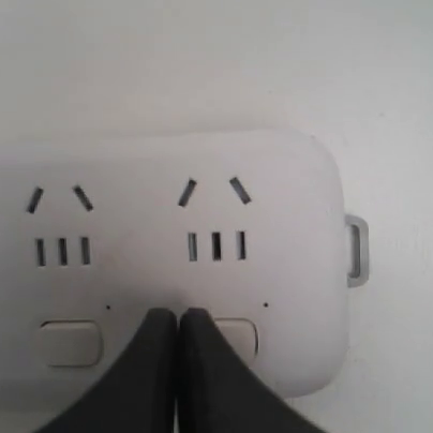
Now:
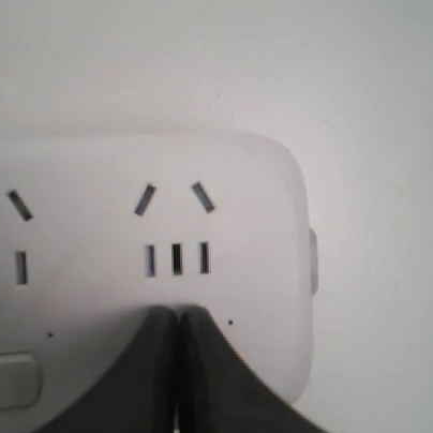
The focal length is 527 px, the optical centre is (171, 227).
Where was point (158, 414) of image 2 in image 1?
on the gripper
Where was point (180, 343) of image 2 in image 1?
on the gripper
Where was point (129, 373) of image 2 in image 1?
on the gripper
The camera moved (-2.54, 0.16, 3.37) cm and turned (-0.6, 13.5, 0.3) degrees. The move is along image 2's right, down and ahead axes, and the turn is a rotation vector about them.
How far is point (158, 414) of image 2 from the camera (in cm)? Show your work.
Match in image 1: it moves with the camera, so can't triangulate
Depth by eye ≈ 7.6 cm
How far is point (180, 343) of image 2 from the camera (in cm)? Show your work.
Match in image 1: it moves with the camera, so can't triangulate
Depth by eye ≈ 10.5 cm
